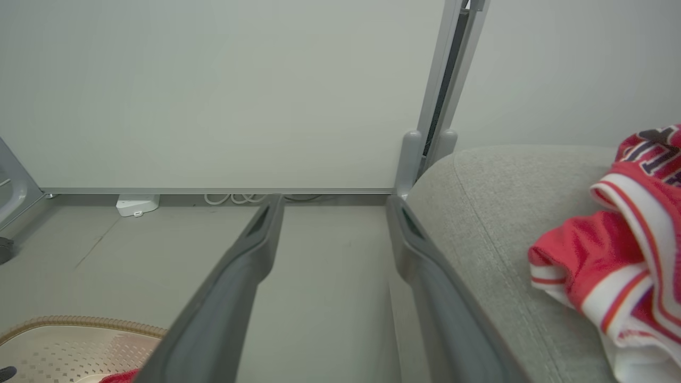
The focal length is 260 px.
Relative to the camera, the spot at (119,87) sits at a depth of 48.5 cm.
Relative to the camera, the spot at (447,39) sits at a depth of 45.6 cm.
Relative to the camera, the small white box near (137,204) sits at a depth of 66.7 cm.
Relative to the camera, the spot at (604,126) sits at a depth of 56.9 cm.
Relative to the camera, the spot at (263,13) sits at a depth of 42.2 cm.
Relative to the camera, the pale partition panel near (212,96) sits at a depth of 50.5 cm.
